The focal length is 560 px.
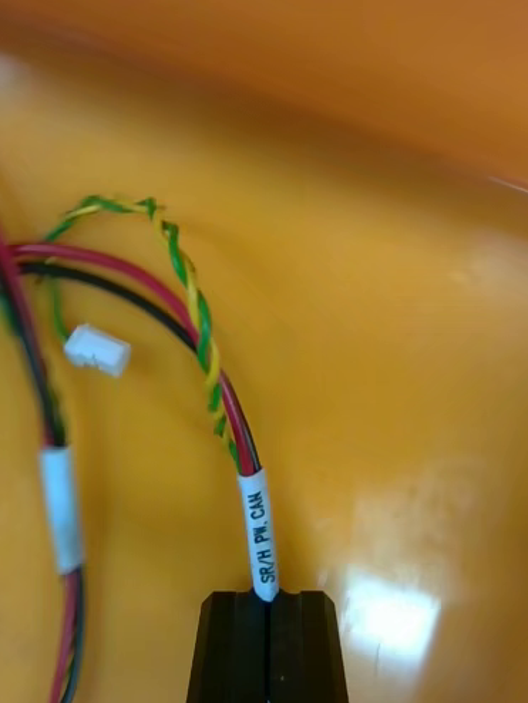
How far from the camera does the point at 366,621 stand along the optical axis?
0.114m

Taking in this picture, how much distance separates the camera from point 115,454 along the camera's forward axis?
0.100 metres

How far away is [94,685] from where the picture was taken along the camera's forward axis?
4.58 inches

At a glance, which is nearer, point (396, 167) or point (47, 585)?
point (396, 167)

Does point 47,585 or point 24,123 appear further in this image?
point 47,585

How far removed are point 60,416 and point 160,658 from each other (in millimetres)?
56

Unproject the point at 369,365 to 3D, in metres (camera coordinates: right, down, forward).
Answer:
(0.018, 0.002, 0.097)

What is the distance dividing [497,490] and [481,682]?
47 mm

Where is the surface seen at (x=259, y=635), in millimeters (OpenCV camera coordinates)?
(-1, 48, 95)

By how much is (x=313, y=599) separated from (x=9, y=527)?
0.187 feet

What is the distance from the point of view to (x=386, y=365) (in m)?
0.097

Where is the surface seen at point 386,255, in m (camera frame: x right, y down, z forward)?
(0.020, -0.016, 0.091)

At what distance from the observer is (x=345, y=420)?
0.328 feet

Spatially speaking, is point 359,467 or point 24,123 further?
point 359,467

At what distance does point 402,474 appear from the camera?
0.104 meters

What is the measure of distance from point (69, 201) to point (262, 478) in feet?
0.185

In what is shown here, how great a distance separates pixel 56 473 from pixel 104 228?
43mm

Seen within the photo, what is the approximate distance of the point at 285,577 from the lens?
110 millimetres

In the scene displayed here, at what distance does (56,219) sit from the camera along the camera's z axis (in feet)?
0.285

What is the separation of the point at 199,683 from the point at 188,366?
0.049 m

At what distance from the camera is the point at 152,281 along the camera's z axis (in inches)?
3.56
